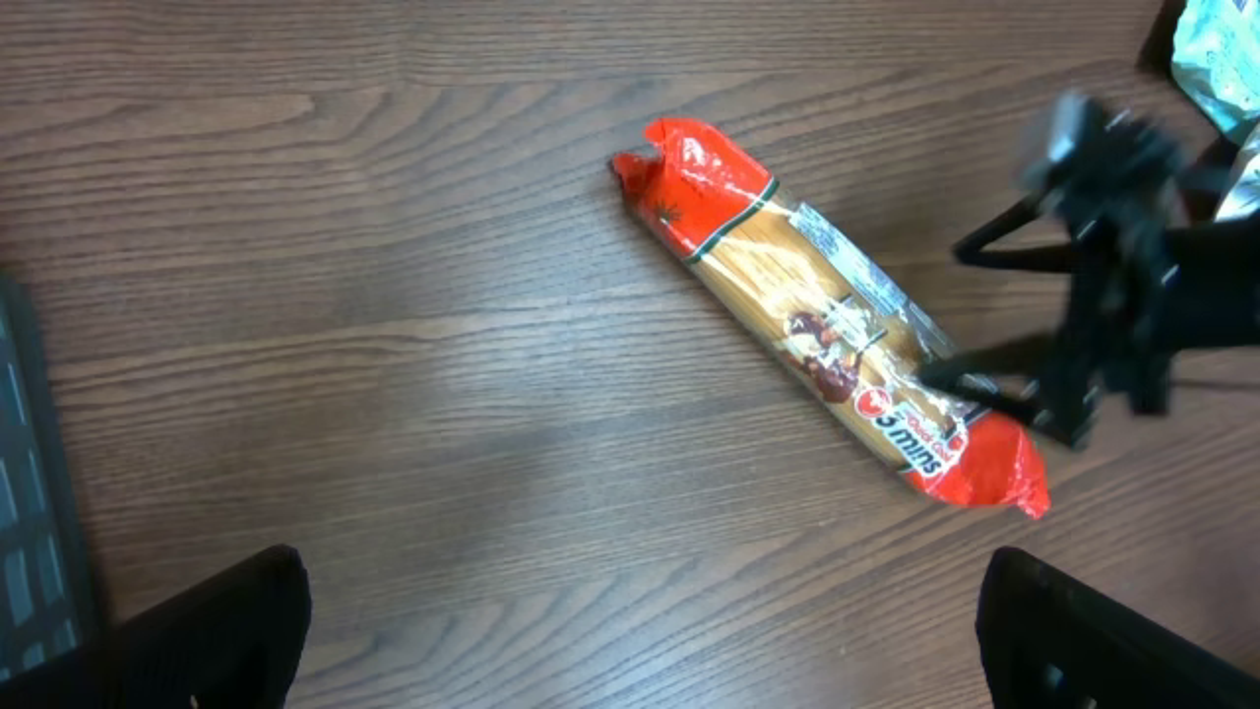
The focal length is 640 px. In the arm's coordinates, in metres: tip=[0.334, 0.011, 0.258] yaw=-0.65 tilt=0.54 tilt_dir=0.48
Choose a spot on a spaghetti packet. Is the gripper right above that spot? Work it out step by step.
Spaghetti packet: at (776, 262)
Going straight down, the gripper lands at: (511, 427)
Gap right in the picture ≈ 0.137 m
Gap up in the picture ≈ 0.092 m
Picture right, in the arm's axes = (cos(yaw), sin(yaw)) = (cos(-0.65), sin(-0.65)) = (0.796, -0.605)
Picture up, in the arm's axes = (-sin(yaw), cos(yaw)) = (0.605, 0.796)
Move = gap right · picture right + gap up · picture up = 0.137 · (0.796, -0.605) + 0.092 · (0.605, 0.796) = (0.165, -0.010) m
New position = tip + move = (0.334, 0.011) + (0.165, -0.010) = (0.499, 0.001) m
Length of the move = √(0.165² + (-0.010)²) = 0.165 m
Lined up (within 0.02 m)? 0.165 ≥ 0.02, so no
